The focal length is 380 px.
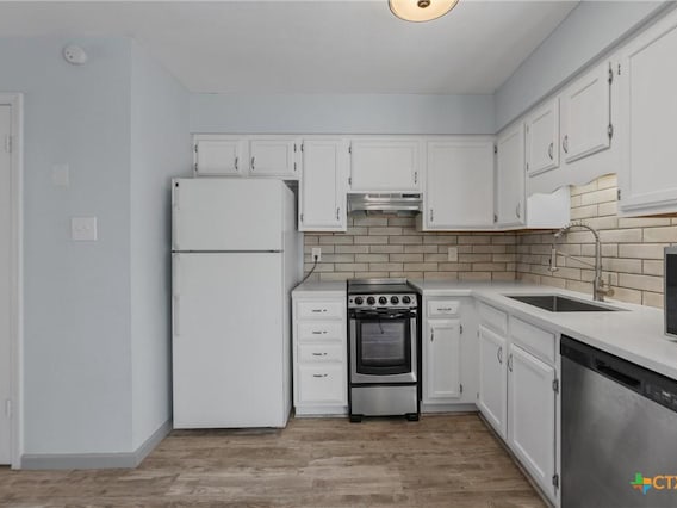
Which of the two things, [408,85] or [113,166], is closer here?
[113,166]

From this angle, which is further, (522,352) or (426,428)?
(426,428)

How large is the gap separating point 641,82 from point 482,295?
4.97 ft

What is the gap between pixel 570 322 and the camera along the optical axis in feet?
5.37

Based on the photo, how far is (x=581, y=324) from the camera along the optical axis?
158cm

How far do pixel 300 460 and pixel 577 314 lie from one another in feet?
5.86

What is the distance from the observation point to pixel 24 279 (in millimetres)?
2345

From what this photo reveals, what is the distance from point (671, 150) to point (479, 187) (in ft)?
6.07

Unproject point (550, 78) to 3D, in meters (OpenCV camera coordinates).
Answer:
(1.26, -1.04, 2.23)

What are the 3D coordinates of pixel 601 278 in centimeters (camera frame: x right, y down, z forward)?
(160, 15, 226)

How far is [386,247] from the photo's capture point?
3.58 meters

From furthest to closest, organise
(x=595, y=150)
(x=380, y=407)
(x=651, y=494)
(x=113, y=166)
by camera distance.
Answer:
1. (x=380, y=407)
2. (x=113, y=166)
3. (x=595, y=150)
4. (x=651, y=494)

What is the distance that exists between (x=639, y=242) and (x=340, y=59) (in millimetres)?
2132

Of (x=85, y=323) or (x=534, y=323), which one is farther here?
(x=85, y=323)

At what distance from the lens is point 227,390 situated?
2.71 m

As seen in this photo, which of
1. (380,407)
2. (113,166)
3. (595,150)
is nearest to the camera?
(595,150)

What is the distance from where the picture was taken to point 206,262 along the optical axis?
267 centimetres

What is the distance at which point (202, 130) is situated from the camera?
10.6ft

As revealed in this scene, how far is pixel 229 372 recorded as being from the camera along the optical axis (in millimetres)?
2700

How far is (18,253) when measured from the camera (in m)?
2.33

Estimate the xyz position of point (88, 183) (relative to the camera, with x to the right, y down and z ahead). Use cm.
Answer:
(-149, -42, 234)

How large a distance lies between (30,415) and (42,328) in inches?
20.6

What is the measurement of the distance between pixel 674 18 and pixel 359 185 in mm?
2158
